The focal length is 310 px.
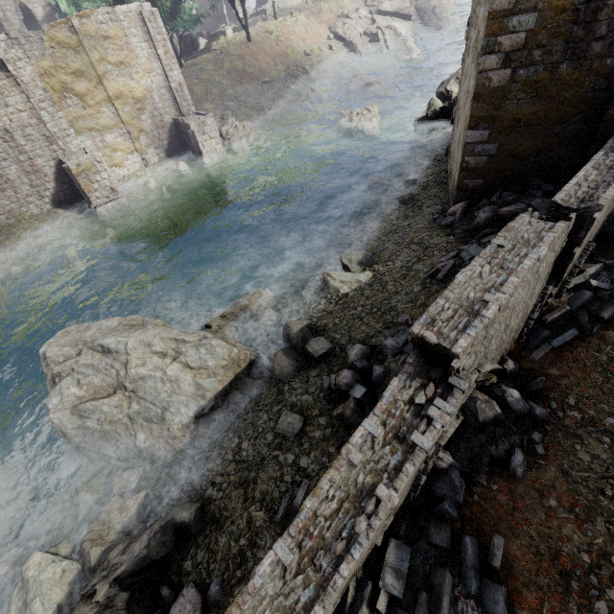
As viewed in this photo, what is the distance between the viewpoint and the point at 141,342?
31.4 feet

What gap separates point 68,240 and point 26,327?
7427 millimetres

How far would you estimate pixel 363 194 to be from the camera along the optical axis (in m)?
18.4

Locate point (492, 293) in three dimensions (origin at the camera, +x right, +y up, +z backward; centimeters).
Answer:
(302, 23, -500)

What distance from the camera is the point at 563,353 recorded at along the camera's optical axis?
22.5 ft

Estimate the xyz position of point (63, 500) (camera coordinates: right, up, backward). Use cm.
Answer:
(-778, -618, -982)

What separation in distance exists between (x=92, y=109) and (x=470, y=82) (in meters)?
25.1

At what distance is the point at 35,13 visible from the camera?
38.0 m

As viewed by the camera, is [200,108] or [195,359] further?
[200,108]

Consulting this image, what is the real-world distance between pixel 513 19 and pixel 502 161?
13.0 ft

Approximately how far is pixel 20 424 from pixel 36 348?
14.2 feet

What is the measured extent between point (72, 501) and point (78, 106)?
2538cm

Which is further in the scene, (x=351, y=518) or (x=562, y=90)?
(x=562, y=90)

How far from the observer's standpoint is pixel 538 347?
7098 mm

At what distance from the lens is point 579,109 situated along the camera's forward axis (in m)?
9.63

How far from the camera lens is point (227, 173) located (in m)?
25.1

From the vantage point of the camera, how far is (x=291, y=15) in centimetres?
4741

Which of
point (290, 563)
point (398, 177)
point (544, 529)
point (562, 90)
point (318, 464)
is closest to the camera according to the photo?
point (290, 563)

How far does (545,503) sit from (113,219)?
26825 mm

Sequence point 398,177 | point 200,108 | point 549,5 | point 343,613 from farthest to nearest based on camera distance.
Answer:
point 200,108 > point 398,177 > point 549,5 > point 343,613

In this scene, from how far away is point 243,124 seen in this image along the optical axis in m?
27.5

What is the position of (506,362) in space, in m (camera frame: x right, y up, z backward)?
(4.35, -1.21, -6.71)

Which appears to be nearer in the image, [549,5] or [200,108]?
[549,5]
